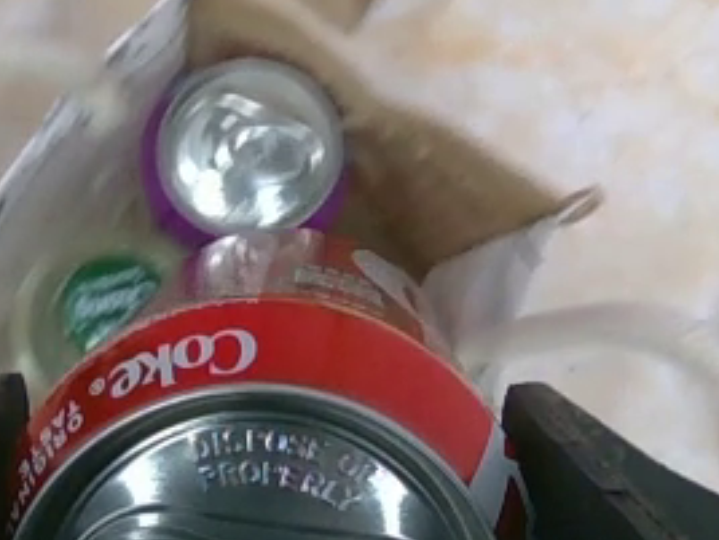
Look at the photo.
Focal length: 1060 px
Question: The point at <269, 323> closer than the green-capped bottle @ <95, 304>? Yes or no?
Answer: yes

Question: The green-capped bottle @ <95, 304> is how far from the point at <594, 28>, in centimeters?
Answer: 29.9 cm

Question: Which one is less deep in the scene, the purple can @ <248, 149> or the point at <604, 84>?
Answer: the purple can @ <248, 149>

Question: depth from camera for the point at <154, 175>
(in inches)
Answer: 12.4 in

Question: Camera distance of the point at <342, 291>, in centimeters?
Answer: 12.9 cm

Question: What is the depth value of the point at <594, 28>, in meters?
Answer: 0.472 m

